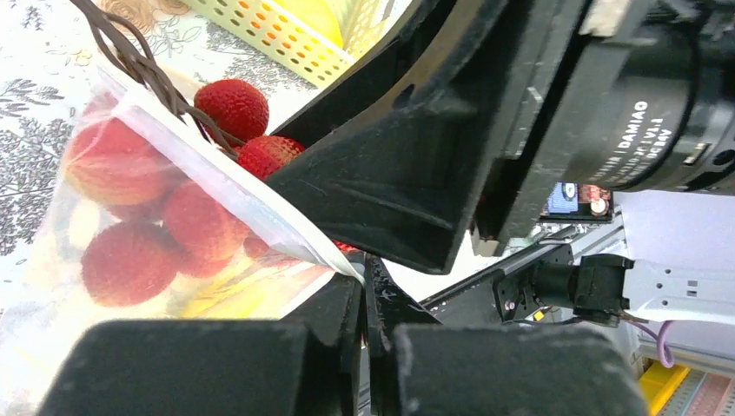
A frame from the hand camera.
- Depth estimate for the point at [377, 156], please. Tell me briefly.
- It's 11.6 cm away.
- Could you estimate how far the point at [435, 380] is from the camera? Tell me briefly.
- It's roughly 3.0 cm from the lens.
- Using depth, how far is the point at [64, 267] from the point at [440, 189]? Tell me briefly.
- Looks like 28.8 cm.
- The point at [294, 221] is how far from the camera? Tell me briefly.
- The depth is 10.9 cm.
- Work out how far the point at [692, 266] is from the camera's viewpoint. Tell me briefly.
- About 67.2 cm from the camera.
